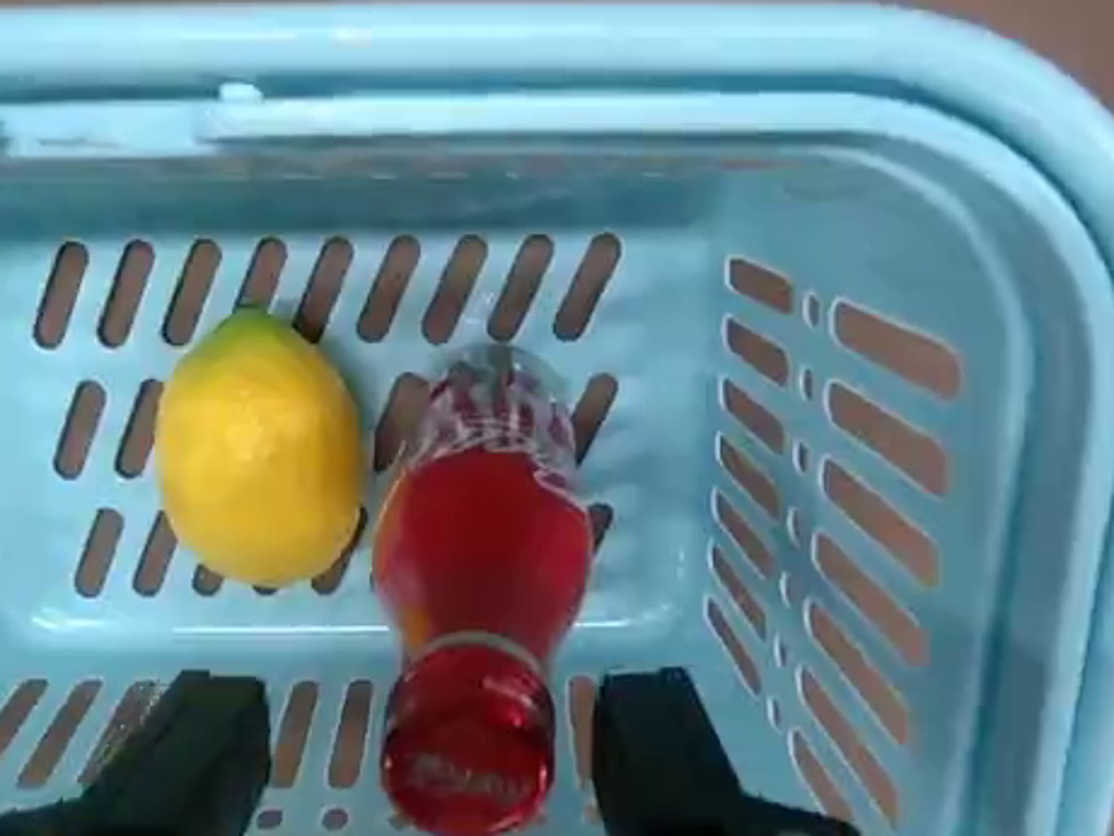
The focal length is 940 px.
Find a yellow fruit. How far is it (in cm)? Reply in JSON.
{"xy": [259, 445], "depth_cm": 26.8}
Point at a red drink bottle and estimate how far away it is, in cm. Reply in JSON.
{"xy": [482, 542], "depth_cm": 18.8}
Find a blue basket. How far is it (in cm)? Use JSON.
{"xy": [443, 47], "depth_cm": 12.0}
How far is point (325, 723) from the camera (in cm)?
30.6
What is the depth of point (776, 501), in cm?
25.7
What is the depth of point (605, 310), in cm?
30.9
